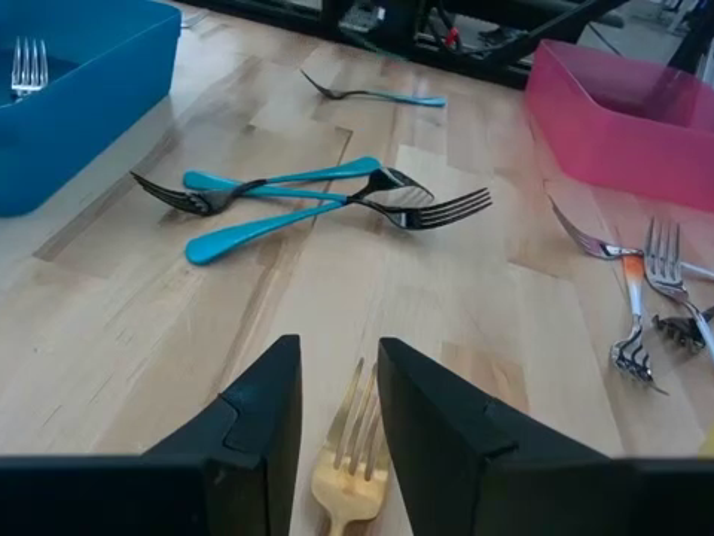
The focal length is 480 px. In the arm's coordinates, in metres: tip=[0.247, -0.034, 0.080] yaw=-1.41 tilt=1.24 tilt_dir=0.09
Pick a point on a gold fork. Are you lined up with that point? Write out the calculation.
Gold fork: at (348, 456)
Spot straight below the gripper: (273, 532)
Offset right in the picture ≈ 0.029 m
Offset up in the picture ≈ 0.032 m
Picture right, in the arm's axes = (cos(yaw), sin(yaw)) = (cos(-1.41), sin(-1.41)) = (0.160, -0.987)
Picture up, in the arm's axes = (-sin(yaw), cos(yaw)) = (0.987, 0.160)
Move = offset right × picture right + offset up × picture up = 0.029 × (0.160, -0.987) + 0.032 × (0.987, 0.160) = (0.036, -0.024) m
New position = tip + move = (0.247, -0.034) + (0.036, -0.024) = (0.283, -0.058) m
Length of the move = √(0.036² + (-0.024)²) = 0.043 m
Lined up (within 0.02 m)? 0.043 ≥ 0.02, so no
